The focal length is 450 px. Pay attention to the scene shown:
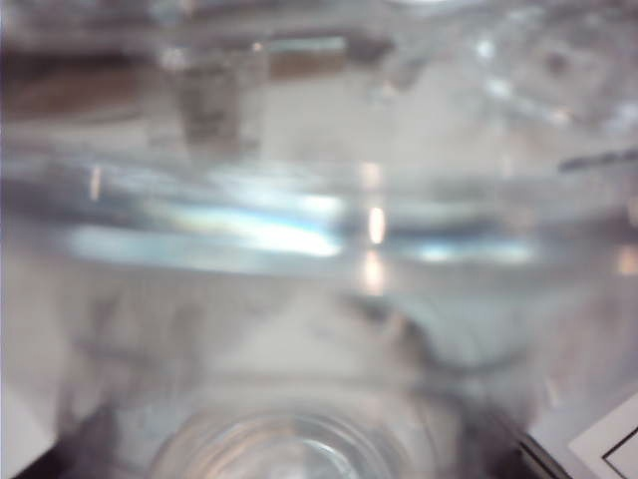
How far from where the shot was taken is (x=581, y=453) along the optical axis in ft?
0.482

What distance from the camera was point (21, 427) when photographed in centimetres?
15.9

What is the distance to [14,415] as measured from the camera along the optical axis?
0.531ft

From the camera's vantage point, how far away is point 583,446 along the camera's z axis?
0.489 feet

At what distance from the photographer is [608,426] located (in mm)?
156
